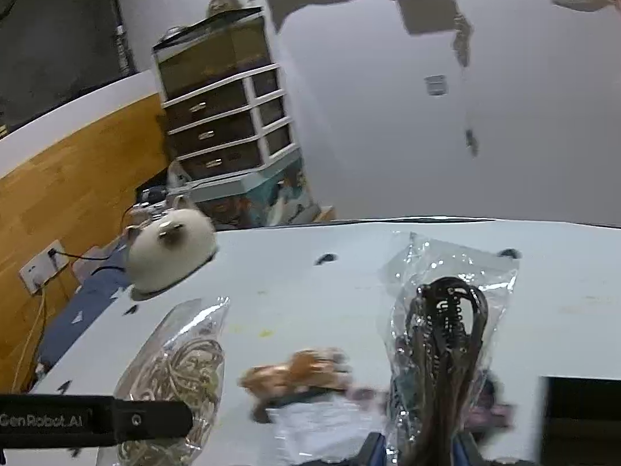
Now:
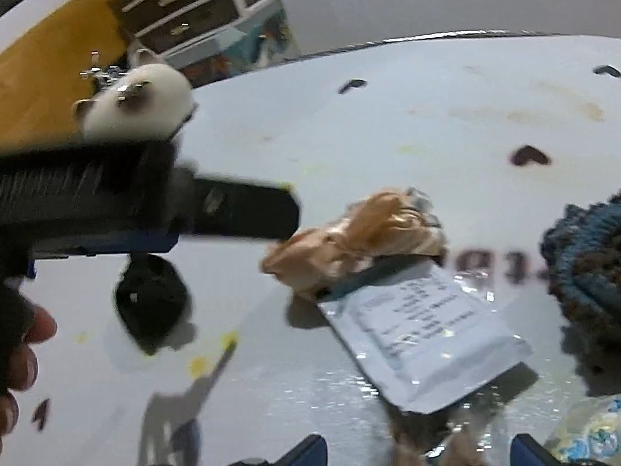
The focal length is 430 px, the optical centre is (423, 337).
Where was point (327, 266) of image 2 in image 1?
[273, 388]
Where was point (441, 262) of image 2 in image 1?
[344, 394]
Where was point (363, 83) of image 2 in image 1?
[334, 258]
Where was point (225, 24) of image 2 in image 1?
[250, 168]
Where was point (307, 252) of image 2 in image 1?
[263, 378]
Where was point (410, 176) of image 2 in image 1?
[344, 337]
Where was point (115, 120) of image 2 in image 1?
[155, 252]
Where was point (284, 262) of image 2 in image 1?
[253, 382]
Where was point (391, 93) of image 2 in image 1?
[350, 269]
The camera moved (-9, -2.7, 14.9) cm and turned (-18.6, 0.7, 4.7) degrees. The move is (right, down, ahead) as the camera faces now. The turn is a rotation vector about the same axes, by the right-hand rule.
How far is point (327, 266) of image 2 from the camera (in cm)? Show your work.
Same point in image 1: (273, 388)
Lens distortion: too large to triangulate
Estimated depth ≈ 22.0 cm
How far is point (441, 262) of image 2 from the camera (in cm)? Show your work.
Same point in image 1: (344, 394)
Lens distortion: small
Without the rotation = (344, 394) rotated by (18.6, -0.7, -4.7) degrees = (337, 260)
Shift in x = 337 − 441 = -104 px
Pixels from centre = 337 − 423 = -86 px
Depth = (focal length × move right − pixels from centre × move ahead) ÷ shift = (430 × (-9) − (-86) × 14.9) ÷ (-104) = (-3870 − (-1281.4)) ÷ (-104) = -2588.6 ÷ (-104) = 24.9 cm
